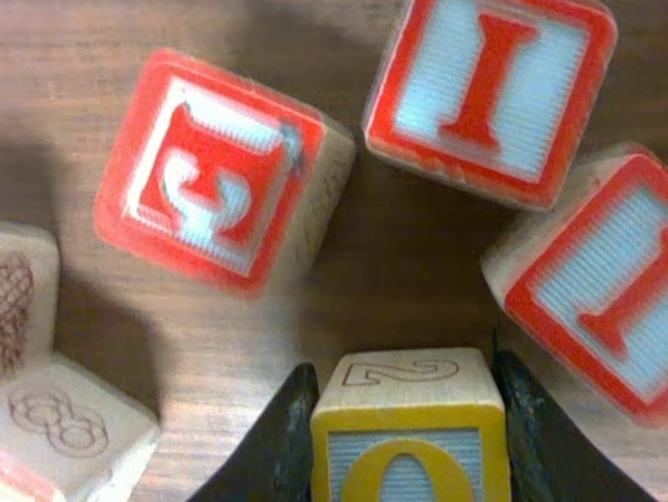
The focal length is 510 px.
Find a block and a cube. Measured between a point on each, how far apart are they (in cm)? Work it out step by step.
Block: pixel (499, 52), depth ≈ 7.1 cm
Cube: pixel (626, 275), depth ≈ 7.1 cm
Difference in the image plane ≈ 3.6 cm
Depth difference = 7.1 - 7.1 = 0.0 cm
Distance = sqrt(difference in the image plane^2 + depth difference^2) = sqrt(3.6^2 + 0.0^2) = 3.6 cm
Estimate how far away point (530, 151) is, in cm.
7.2
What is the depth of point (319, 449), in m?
0.073
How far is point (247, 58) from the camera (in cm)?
10.5
